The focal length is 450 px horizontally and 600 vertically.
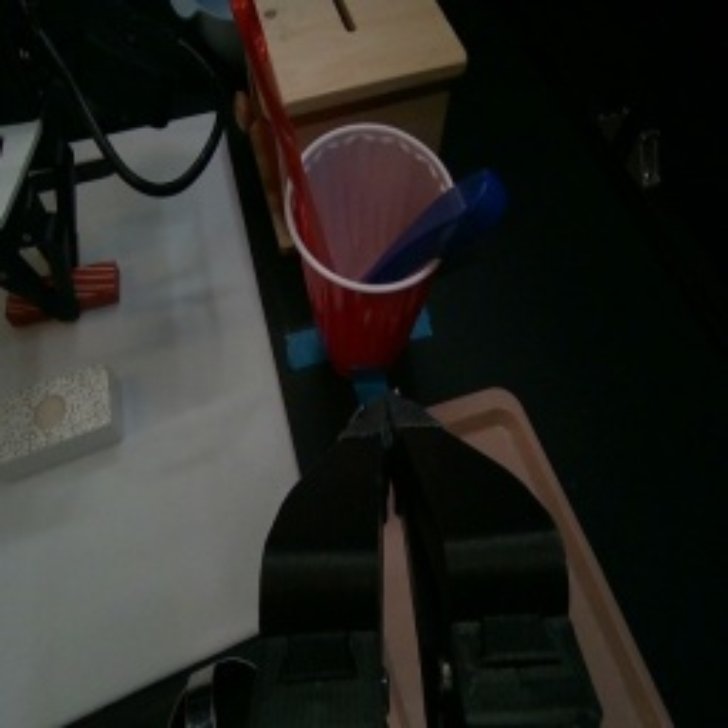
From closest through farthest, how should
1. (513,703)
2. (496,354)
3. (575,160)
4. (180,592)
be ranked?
(513,703) → (180,592) → (496,354) → (575,160)

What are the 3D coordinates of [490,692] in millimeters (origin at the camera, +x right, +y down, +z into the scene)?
(19, 37, 66)

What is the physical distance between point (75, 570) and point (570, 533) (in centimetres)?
31.6

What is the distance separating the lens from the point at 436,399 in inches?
13.43

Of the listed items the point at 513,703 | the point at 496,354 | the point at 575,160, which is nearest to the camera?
the point at 513,703

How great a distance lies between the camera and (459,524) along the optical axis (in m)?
0.079

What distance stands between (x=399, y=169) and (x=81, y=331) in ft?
0.859

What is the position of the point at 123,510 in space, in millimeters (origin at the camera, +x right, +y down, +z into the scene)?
(-159, 73, 290)

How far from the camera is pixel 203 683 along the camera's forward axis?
228 mm

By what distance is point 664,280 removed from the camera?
409mm

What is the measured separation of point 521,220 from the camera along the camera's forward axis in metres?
0.430

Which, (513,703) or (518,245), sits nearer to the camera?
(513,703)

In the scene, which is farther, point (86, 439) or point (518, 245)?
point (518, 245)

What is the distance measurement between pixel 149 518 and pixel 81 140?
31.9cm

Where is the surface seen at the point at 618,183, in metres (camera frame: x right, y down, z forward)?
(0.263, -0.140, 0.462)

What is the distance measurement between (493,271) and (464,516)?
1.126 ft

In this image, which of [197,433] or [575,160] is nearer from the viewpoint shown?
[197,433]

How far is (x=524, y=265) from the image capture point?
405 millimetres

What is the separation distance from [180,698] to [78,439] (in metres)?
0.146

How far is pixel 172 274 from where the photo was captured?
37.5cm

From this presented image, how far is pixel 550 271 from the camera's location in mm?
405

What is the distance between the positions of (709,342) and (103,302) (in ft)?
1.663

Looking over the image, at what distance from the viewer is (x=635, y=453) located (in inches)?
13.08
